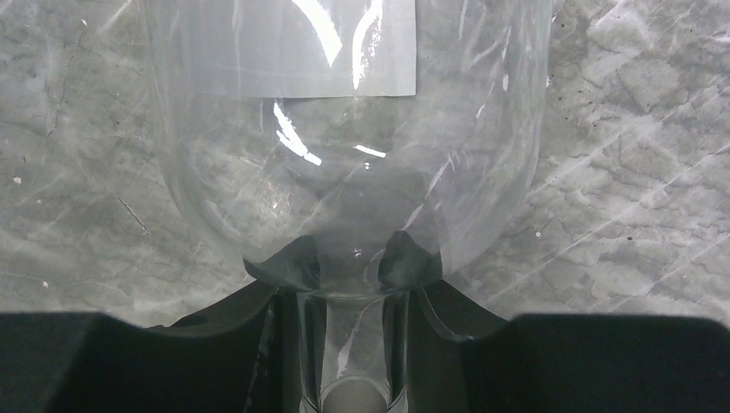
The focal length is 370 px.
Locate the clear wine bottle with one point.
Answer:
(345,155)

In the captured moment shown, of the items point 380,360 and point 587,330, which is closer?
point 587,330

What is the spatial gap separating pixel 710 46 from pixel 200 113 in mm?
195

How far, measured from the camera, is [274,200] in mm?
150

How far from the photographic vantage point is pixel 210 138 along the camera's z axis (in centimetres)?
14.5

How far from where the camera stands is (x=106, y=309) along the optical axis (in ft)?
0.52

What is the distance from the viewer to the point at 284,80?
5.54 inches

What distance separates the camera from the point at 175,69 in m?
0.14

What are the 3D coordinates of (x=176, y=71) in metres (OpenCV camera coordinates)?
(-0.074, -0.051, 0.141)

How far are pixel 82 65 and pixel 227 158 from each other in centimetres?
6.4

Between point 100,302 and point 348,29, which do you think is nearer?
point 348,29

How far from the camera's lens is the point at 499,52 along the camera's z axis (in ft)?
0.46

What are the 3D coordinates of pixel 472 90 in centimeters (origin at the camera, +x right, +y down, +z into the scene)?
(3.8, -4.3, 14.1)

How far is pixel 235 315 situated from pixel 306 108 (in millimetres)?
89

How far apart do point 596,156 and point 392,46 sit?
91 millimetres

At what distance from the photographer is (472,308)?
0.271ft

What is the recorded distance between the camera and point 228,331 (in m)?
0.06

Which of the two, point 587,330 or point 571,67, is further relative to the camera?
point 571,67
